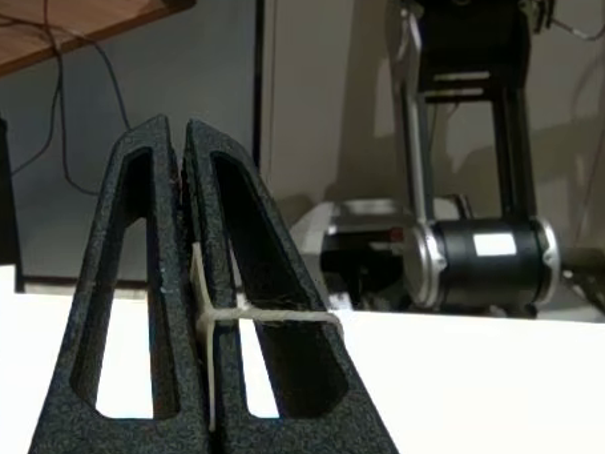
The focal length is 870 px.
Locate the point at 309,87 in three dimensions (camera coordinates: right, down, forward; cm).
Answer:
(0.7, -28.2, 178.8)

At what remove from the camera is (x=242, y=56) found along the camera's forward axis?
170.1 centimetres

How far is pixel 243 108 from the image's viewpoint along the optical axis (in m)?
1.77

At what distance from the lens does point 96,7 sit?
1.10 m

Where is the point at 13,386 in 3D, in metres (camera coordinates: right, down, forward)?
(-0.150, 0.085, 0.438)

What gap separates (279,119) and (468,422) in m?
1.43

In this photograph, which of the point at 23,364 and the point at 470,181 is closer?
the point at 23,364

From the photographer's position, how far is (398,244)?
168.0cm

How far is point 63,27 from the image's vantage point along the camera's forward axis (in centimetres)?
103.0

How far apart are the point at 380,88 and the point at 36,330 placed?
1.39 m

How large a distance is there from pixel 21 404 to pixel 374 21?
4.608 ft

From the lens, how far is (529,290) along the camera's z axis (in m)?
1.28

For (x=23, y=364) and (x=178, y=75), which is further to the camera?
(x=178, y=75)

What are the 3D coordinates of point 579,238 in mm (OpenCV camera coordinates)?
(544, 22, 1935)

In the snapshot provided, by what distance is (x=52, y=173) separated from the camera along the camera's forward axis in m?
1.70

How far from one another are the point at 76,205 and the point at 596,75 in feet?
3.32

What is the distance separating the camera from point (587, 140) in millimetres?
1806

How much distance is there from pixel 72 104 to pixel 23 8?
560mm

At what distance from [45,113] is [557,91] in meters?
0.96

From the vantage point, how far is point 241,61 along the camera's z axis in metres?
1.71

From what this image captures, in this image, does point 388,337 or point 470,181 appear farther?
point 470,181
